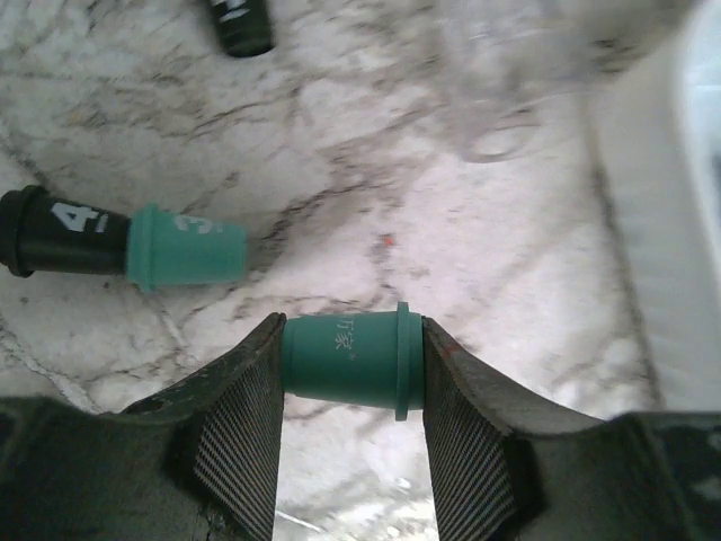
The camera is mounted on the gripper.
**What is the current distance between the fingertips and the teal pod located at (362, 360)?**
That's about 2.0 cm.

